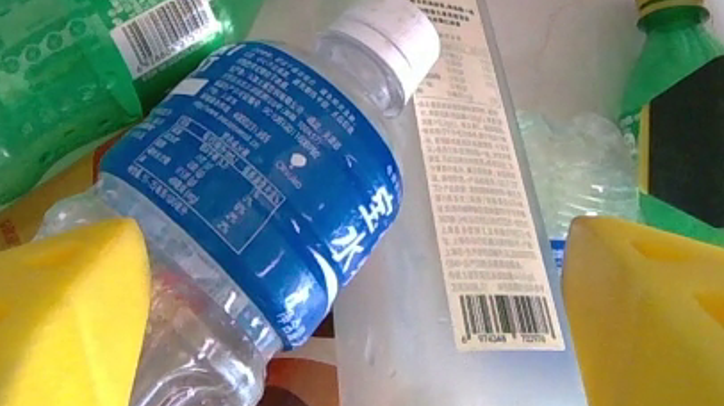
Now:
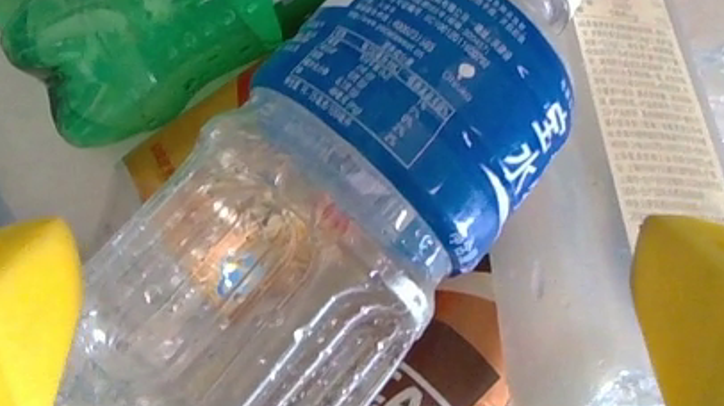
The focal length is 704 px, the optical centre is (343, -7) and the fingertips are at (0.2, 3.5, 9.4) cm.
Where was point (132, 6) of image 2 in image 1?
out of view
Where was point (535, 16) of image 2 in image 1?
[367, 107]
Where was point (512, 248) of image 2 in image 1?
[351, 316]
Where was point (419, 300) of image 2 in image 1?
[247, 378]
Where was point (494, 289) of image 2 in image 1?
[337, 354]
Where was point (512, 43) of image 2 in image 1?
[342, 134]
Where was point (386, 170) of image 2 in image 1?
[217, 255]
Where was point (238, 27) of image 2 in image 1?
[96, 102]
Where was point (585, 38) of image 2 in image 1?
[423, 118]
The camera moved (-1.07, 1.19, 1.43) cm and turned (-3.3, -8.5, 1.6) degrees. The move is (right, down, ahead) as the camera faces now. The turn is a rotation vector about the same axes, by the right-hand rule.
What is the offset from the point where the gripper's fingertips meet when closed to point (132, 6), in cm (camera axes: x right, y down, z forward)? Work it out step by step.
In image 1: out of view, so can't triangulate
Depth ≈ 19.2 cm
Right of the camera = (x − centre x) × depth / focal length = (132 − 343) × 19.2 / 704 = -5.8 cm
Down from the camera = (y − centre y) × depth / focal length = (6 − (-7)) × 19.2 / 704 = 0.4 cm
Offset = (right, down, depth) − fingertips = (-5.8, 0.4, 19.2) − (0.2, 3.5, 9.4) = (-6.0, -3.1, 9.8) cm
Between the fingers? no
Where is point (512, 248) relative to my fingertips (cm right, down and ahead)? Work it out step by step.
In image 1: (351, 316)
Lens distortion: small
With the camera's turn undone = (351, 316) rotated by (3.3, 8.5, -1.6) degrees = (463, 270)
Parallax in x = 463 − 512 = -49 px
Pixels from centre = 463 − 343 = 120 px
Depth = (focal length × move right − pixels from centre × move ahead) / parallax = (704 × (-1.07) − 120 × 1.43) / (-49) = (-753.28 − 171.6) / (-49) = -924.88 / (-49) = 18.9 cm
Right of the camera = (x − centre x) × depth / focal length = (512 − 343) × 18.9 / 704 = 4.5 cm
Down from the camera = (y − centre y) × depth / focal length = (248 − (-7)) × 18.9 / 704 = 6.8 cm
Offset = (right, down, depth) − fingertips = (4.5, 6.8, 18.9) − (0.2, 3.5, 9.4) = (4.3, 3.3, 9.5) cm
Between the fingers? no
